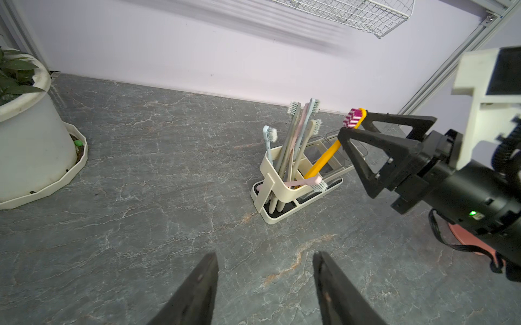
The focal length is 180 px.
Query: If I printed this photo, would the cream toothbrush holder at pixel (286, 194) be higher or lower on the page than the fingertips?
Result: higher
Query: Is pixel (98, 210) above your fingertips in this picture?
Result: yes
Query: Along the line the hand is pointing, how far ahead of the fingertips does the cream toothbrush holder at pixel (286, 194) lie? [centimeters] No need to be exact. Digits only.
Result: 16
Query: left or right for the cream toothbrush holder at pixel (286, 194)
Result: right
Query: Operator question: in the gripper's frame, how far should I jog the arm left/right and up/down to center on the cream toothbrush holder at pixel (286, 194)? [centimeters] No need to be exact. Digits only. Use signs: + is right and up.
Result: (4, -8)
